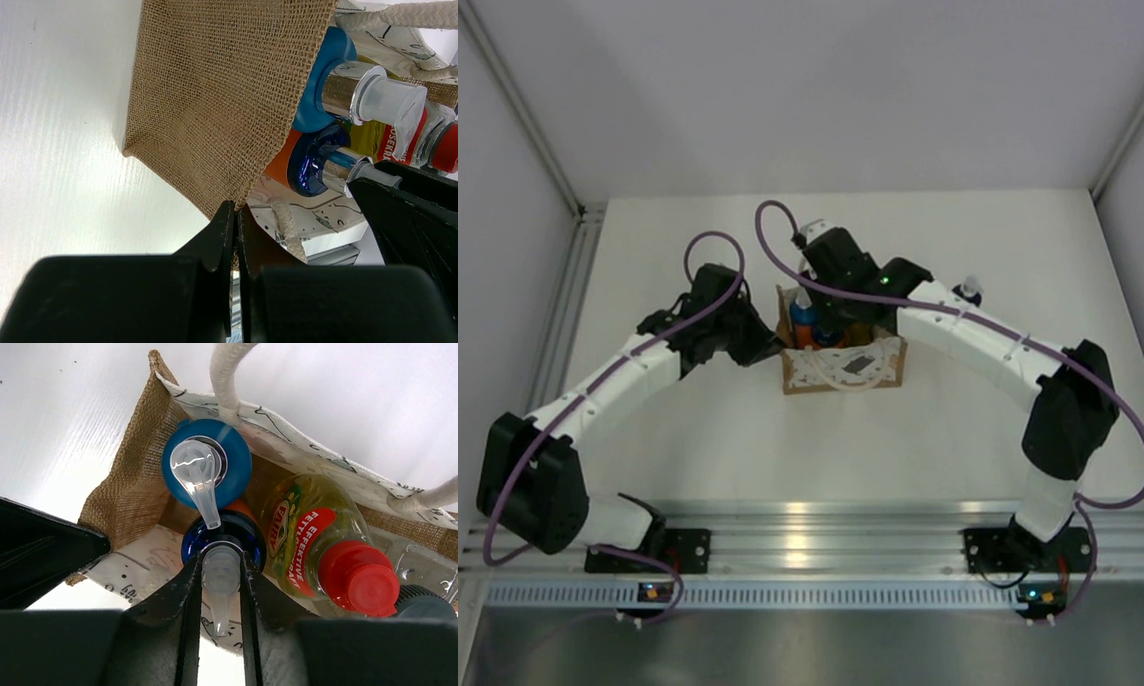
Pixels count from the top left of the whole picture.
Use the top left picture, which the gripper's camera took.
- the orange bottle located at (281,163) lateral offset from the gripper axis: right 1.2 in
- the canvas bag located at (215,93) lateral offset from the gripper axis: left 0.4 in
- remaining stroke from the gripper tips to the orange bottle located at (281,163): 1.5 in
